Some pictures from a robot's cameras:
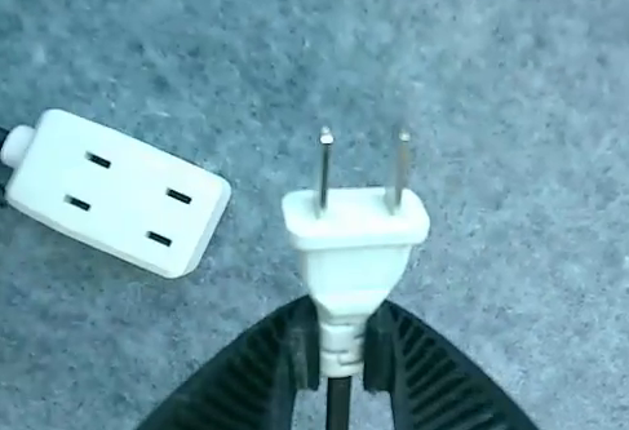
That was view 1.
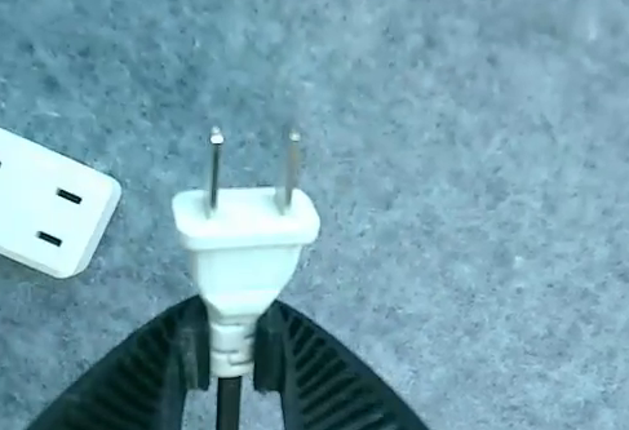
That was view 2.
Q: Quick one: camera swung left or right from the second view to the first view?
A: Left.
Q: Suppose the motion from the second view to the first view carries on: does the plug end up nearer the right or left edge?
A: Right.
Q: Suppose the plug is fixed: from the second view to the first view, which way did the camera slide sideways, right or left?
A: Left.
